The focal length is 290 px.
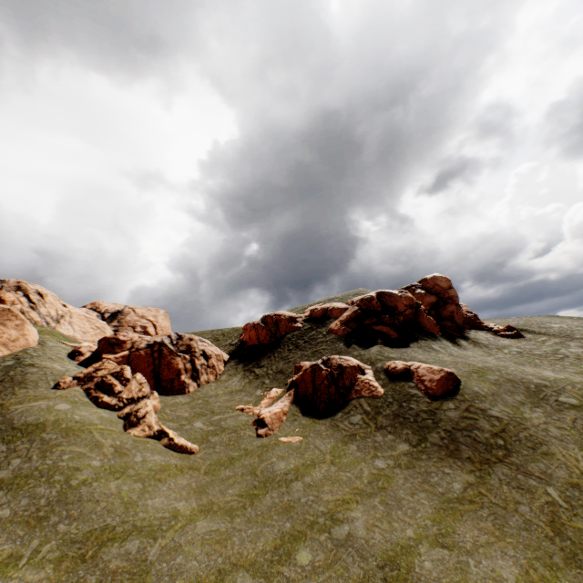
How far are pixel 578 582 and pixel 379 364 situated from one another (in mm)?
14868

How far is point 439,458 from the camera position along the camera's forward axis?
51.3 feet

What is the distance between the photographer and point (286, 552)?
11.3 meters

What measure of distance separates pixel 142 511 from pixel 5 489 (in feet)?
18.2

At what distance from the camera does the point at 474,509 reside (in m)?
12.7

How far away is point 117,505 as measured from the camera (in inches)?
492

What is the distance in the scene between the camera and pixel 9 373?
2039cm

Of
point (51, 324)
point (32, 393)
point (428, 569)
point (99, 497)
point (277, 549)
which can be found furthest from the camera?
point (51, 324)

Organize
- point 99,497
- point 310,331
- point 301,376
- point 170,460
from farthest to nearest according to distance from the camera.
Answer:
point 310,331, point 301,376, point 170,460, point 99,497

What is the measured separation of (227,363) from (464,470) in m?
24.5

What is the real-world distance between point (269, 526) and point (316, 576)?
111 inches

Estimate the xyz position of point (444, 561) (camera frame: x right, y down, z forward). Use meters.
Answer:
(5.54, 9.74, 10.52)

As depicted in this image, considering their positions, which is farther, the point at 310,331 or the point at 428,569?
the point at 310,331

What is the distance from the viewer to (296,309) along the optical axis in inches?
1633

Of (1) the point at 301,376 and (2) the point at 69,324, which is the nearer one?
(1) the point at 301,376

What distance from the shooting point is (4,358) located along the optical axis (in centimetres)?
2336

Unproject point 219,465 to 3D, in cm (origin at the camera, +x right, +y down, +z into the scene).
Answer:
(-410, 981, 1648)

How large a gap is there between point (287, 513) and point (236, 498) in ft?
8.62

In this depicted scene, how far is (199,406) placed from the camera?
78.2 feet

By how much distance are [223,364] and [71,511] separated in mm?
21145

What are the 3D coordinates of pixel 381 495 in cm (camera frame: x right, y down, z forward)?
(425, 964, 1380)

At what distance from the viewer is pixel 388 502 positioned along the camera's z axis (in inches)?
527

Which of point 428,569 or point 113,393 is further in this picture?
point 113,393
